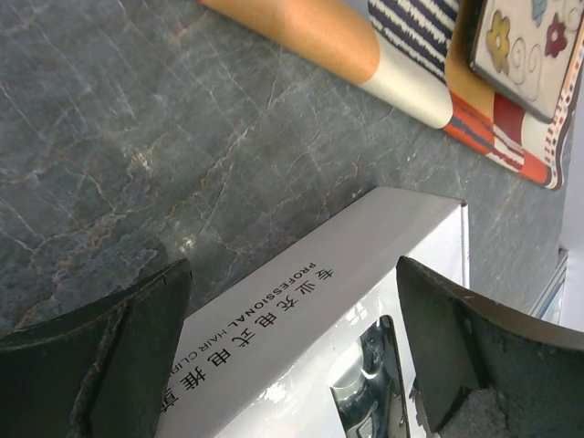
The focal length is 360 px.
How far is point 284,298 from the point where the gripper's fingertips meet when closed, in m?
0.022

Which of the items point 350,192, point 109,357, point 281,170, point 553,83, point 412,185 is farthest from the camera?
point 553,83

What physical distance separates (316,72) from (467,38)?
148mm

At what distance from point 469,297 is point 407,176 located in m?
0.175

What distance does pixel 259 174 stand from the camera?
17.8 cm

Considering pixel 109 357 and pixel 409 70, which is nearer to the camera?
pixel 109 357

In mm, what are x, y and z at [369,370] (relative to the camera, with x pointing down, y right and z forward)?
(73, 35, 172)

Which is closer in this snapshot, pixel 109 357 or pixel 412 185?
pixel 109 357

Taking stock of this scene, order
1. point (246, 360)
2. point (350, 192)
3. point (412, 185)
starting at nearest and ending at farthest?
point (246, 360)
point (350, 192)
point (412, 185)

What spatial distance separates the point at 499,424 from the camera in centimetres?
7.6

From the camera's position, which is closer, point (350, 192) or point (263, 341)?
point (263, 341)

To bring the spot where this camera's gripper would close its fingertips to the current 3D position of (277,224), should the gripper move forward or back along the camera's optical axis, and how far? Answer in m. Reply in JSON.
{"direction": "forward", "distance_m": 0.044}

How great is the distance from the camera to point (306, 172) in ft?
0.649

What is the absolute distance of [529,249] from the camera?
1.682 ft

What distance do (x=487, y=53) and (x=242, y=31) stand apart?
0.200 m

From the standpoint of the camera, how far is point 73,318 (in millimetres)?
85

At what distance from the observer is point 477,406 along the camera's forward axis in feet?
0.273

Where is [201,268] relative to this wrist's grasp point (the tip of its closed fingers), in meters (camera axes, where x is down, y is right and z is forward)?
(0.004, -0.044, 0.020)

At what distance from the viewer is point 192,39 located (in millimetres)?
142

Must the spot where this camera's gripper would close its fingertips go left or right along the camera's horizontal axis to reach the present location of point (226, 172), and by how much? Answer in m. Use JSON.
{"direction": "left", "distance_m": 0.031}

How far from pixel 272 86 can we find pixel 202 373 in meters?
0.130

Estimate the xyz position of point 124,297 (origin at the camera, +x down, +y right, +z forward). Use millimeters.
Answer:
(22, -48, 100)

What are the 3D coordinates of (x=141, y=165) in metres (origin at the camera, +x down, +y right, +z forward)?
(-0.022, -0.061, 0.141)

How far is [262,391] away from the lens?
0.125 m

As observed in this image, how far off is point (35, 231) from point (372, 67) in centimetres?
16.4

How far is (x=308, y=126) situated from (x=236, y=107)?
0.045m

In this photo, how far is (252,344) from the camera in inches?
5.64
